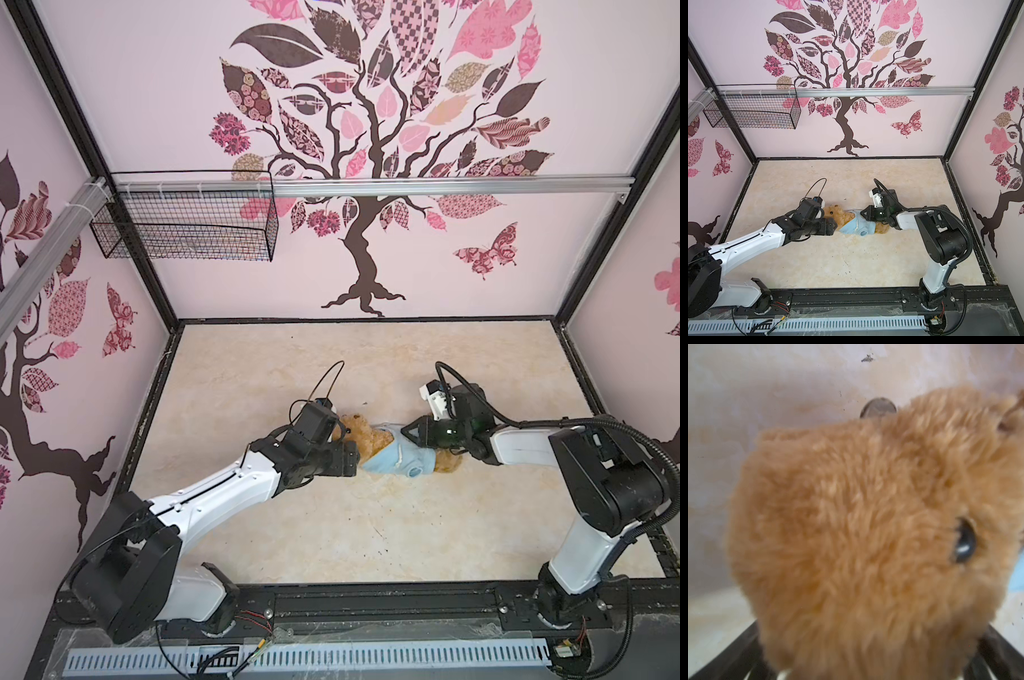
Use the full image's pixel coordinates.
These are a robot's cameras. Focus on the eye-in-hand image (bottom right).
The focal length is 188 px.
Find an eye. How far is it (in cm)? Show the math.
Pixel: (964, 544)
Edges: (963, 562), (969, 524)
Span in the image = √((969 − 963)² + (562 − 524)²) = 38 px
Real span ≈ 1.1 cm
Depth = focal length × real span ÷ span in the image = 188 × 1.1 ÷ 38 = 5.4 cm
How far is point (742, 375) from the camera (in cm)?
15.3
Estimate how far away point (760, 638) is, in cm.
6.2
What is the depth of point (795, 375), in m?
0.17
